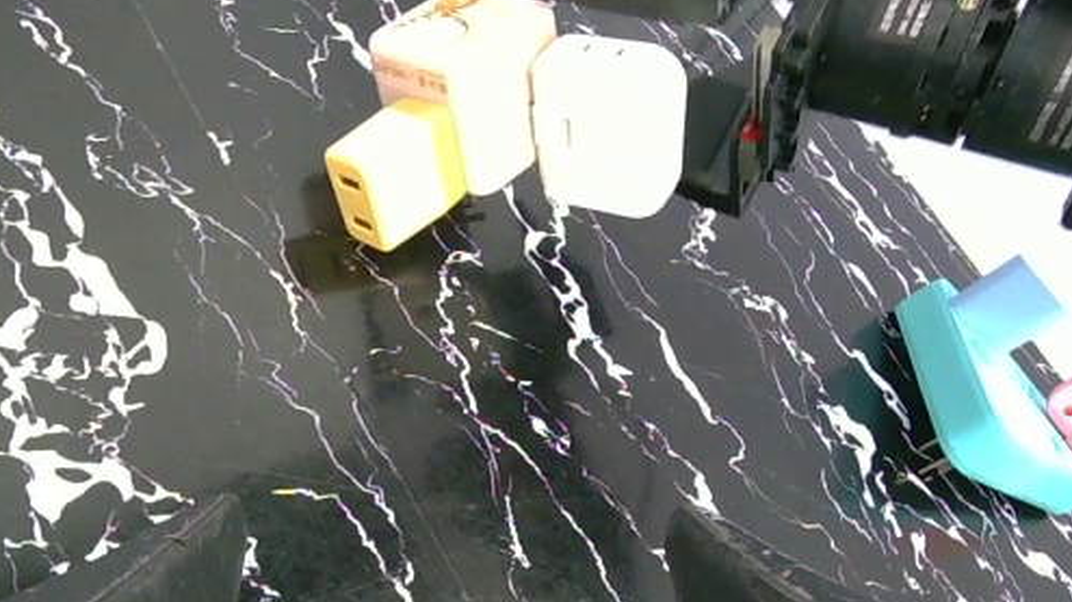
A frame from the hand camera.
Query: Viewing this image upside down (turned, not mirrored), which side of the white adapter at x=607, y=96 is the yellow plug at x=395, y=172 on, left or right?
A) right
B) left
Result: A)
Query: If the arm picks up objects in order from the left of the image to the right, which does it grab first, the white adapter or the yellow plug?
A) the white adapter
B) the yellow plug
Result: B)
